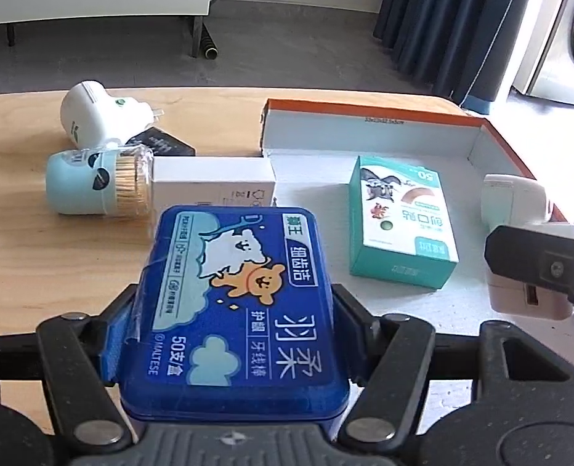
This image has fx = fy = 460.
- the spot at x=185, y=249 camera depth (centimeters): 13.3
- less depth (the spot at x=350, y=268 vs the spot at x=527, y=7): spot at x=350, y=268
- line length the spot at x=563, y=190 to the spot at x=359, y=265 (centimeters): 117.7
- farther target (the spot at x=405, y=135, the spot at x=545, y=162): spot at x=545, y=162
- the spot at x=359, y=265 depth from viewpoint (centimeters): 28.8
- measured depth of the spot at x=563, y=190 (centimeters): 116.8
